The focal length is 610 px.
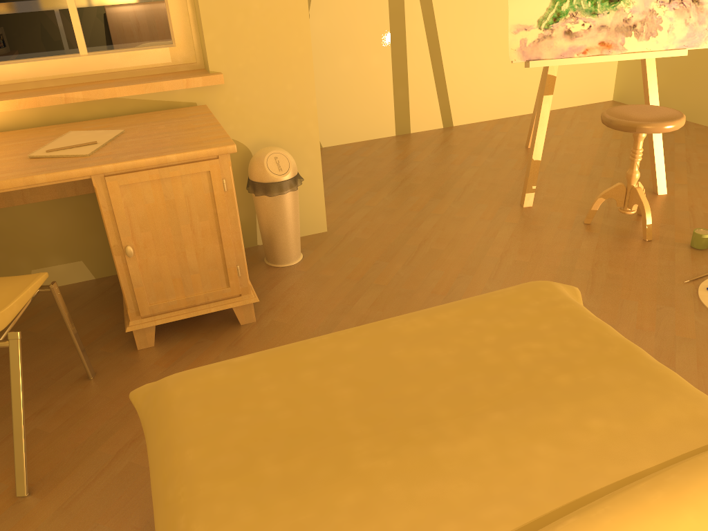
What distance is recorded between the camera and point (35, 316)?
2.55 m

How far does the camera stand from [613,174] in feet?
11.9

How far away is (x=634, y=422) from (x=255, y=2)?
2173mm

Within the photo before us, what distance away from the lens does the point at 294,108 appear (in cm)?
281

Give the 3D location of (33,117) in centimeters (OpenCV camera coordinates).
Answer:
(-128, -59, 245)

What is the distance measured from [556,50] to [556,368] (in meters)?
2.13

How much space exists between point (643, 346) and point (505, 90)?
10.2 ft

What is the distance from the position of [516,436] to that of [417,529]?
30 cm

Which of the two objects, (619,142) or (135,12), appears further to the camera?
(619,142)

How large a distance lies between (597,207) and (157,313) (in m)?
2.10

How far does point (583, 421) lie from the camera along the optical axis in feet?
4.04

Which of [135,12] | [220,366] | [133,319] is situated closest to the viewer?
[220,366]

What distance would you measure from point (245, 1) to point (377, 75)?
75.7 inches

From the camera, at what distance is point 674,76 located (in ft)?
14.9

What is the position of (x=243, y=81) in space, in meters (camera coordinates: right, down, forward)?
(-0.48, -0.80, 2.68)

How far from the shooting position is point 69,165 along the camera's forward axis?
1.96 meters

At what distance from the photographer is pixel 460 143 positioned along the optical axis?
4.34 metres

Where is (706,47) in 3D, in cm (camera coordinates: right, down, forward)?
(175, -108, 304)

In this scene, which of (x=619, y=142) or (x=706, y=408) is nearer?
(x=706, y=408)

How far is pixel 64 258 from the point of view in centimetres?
273

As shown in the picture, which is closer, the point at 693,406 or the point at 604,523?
the point at 604,523

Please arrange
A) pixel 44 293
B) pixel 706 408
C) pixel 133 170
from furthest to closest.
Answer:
pixel 44 293
pixel 133 170
pixel 706 408

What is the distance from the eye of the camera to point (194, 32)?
8.73ft
